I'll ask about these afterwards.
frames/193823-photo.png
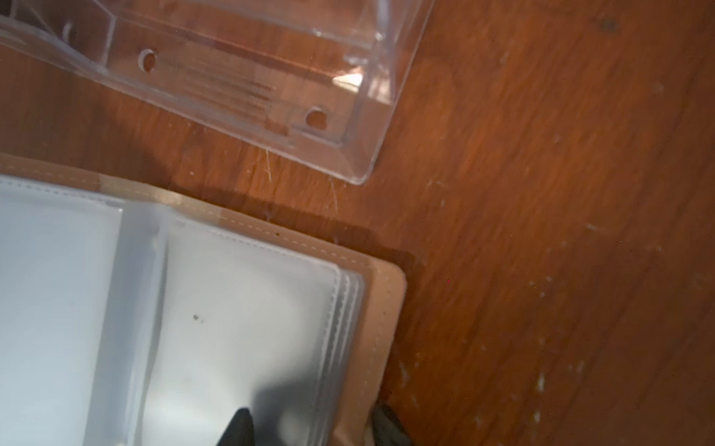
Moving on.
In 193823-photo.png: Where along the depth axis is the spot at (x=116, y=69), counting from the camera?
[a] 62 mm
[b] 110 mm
[b]
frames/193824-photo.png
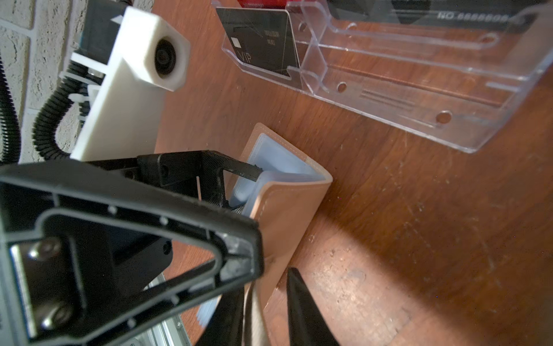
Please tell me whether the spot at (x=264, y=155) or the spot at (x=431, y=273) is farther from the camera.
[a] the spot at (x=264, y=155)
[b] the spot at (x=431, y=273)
[a]
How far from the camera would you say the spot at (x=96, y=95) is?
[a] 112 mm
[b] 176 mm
[a]
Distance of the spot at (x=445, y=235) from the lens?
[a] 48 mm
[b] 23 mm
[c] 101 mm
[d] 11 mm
[c]
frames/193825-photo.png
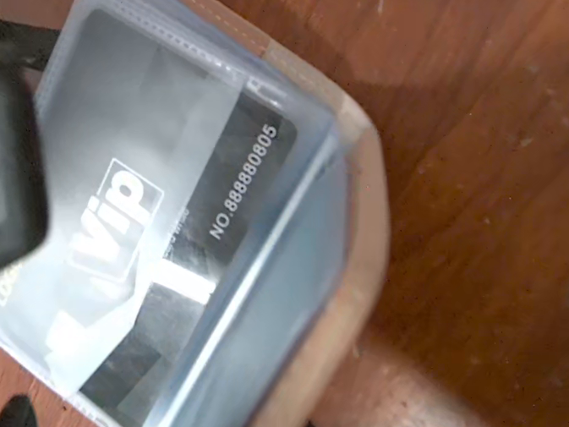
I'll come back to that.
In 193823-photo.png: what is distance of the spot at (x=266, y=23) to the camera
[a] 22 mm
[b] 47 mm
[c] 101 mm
[c]
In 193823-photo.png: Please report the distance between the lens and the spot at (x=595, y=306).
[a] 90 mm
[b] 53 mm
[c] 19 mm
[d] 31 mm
[a]
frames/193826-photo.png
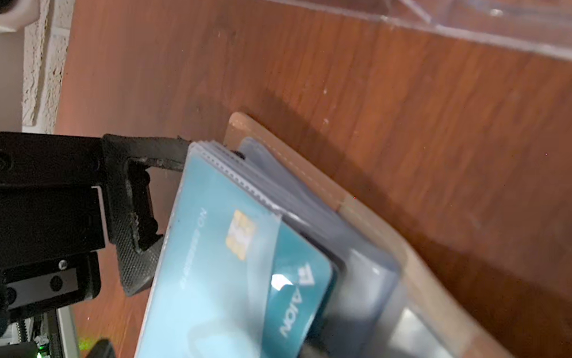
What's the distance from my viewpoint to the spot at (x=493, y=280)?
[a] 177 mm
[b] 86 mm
[b]
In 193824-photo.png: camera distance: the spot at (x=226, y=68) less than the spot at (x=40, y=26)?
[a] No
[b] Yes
[b]
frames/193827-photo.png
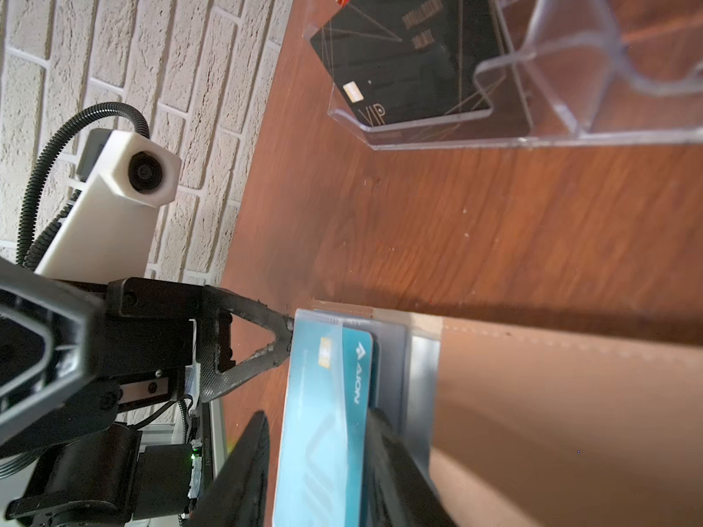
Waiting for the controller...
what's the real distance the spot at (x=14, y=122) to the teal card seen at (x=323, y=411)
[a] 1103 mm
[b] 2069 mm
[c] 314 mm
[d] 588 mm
[d]
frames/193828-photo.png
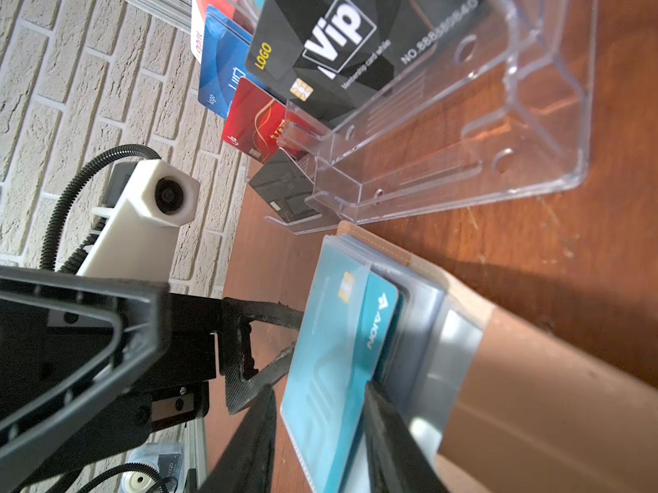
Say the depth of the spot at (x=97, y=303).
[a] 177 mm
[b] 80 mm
[b]
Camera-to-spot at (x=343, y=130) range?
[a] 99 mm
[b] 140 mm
[b]
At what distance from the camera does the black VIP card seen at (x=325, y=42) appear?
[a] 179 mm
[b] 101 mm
[b]
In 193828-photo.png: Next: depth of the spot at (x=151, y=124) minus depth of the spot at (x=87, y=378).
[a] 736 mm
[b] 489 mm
[b]
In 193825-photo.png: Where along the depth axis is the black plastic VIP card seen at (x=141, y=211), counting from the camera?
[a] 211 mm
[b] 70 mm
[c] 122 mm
[c]
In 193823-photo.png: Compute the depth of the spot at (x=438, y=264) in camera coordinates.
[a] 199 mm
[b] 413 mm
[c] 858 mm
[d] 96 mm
[d]
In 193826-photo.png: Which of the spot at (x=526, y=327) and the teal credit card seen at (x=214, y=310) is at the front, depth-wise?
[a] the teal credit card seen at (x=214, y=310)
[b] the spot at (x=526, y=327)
[b]
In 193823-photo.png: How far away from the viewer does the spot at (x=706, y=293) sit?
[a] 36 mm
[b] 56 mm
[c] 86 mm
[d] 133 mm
[c]
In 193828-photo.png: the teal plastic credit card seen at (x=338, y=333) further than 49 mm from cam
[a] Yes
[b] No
[a]
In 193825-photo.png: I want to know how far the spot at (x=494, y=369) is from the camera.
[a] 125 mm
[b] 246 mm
[a]
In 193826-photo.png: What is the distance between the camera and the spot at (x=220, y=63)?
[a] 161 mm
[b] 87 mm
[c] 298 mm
[a]
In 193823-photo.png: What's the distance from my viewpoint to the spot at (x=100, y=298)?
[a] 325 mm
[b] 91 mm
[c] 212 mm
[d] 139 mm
[b]
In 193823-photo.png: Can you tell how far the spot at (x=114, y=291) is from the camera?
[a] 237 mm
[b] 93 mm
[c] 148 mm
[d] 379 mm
[b]
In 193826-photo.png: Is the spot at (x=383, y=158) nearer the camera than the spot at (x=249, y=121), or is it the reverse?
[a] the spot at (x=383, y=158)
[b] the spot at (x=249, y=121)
[a]
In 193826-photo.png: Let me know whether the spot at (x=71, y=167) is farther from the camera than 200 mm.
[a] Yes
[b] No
[b]
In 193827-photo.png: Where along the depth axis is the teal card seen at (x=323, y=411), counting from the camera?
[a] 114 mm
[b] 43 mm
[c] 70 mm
[a]
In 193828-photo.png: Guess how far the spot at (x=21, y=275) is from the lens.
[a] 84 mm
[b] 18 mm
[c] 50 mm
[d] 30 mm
[a]
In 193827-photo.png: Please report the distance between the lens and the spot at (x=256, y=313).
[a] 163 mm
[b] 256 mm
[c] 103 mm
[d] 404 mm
[a]
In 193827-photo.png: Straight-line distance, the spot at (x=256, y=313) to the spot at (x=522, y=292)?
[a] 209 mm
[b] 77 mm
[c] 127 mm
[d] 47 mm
[c]
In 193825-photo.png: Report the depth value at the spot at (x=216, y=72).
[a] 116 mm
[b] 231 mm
[a]
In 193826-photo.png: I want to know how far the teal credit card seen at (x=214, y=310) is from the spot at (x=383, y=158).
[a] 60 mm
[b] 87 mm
[a]
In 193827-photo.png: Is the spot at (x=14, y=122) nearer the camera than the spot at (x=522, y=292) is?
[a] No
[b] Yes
[a]
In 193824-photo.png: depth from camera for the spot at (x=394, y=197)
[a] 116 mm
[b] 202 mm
[a]
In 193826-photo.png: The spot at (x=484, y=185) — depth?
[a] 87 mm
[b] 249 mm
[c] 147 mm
[a]
